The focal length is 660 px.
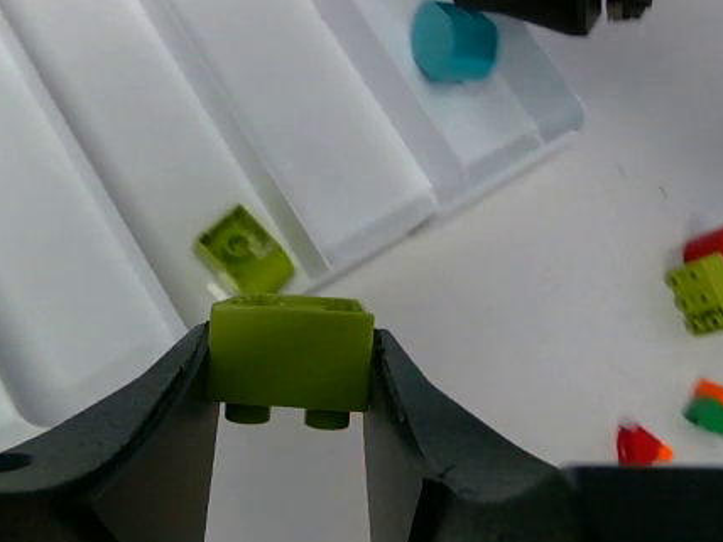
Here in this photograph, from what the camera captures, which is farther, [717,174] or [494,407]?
[717,174]

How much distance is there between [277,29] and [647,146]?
28.0 cm

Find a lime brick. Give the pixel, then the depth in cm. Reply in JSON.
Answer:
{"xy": [288, 353], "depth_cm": 12.8}

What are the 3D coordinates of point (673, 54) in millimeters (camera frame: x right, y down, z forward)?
(244, -170, 529)

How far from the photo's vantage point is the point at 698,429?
43.7cm

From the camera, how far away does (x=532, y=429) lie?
397 mm

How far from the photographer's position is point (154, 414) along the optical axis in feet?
0.299

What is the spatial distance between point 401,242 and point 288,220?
0.072 meters

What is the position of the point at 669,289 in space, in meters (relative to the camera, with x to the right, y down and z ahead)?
(0.209, 0.012, 0.462)

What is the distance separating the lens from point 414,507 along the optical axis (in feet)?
0.234

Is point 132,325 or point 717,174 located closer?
point 132,325

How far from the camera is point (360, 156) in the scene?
403mm

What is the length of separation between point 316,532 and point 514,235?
8.57 inches

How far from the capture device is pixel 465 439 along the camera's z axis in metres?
0.085

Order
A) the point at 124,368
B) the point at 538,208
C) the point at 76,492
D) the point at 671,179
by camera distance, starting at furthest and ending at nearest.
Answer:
the point at 671,179, the point at 538,208, the point at 124,368, the point at 76,492

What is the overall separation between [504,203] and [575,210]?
0.054 metres

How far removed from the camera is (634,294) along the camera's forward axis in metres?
0.450

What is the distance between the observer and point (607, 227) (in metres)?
0.458
